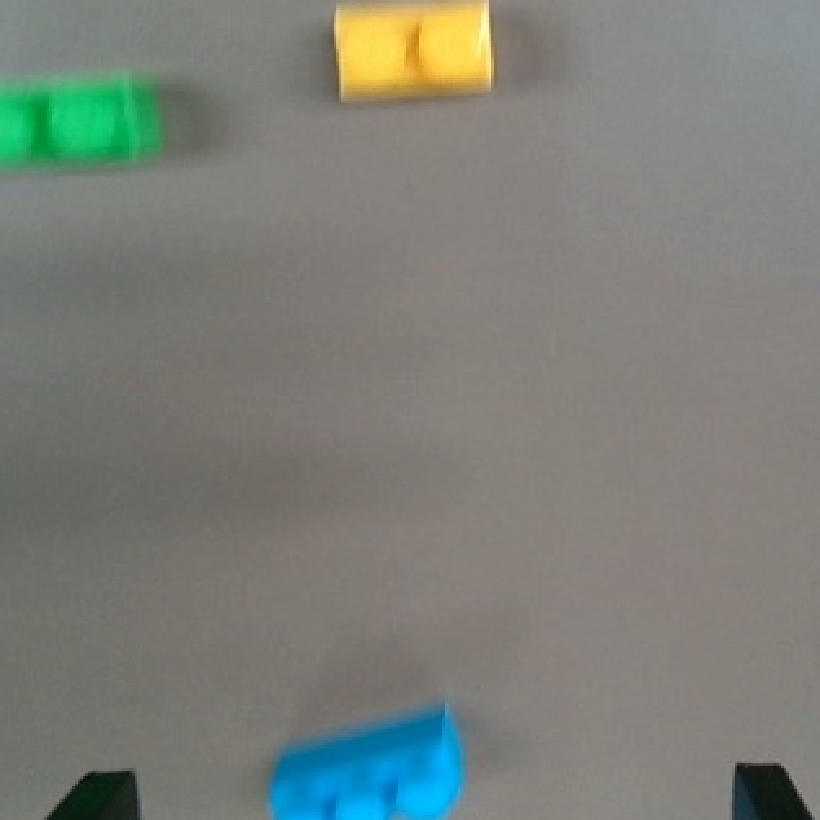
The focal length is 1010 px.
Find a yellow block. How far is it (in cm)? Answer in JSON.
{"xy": [412, 47], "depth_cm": 40.2}
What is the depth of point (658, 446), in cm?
50.0
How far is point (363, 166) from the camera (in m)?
0.454
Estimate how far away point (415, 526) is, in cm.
50.7
